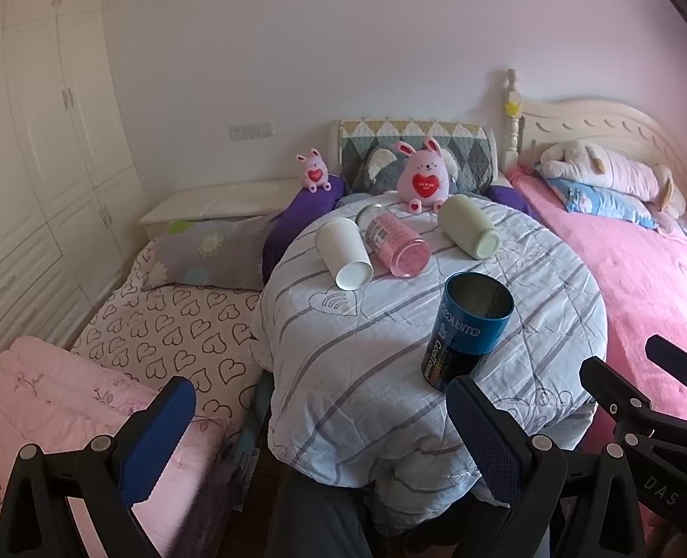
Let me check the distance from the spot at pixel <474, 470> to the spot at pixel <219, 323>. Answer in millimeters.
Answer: Close to 945 mm.
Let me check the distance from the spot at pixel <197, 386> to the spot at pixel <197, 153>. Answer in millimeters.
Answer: Close to 1406 mm.
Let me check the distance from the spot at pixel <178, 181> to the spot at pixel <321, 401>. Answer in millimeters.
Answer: Close to 1894 mm.
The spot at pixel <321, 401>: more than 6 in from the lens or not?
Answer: yep
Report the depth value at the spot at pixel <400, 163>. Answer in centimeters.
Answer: I'd say 113.0 cm.
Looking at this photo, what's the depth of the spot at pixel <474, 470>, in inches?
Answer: Depth: 11.4 in.
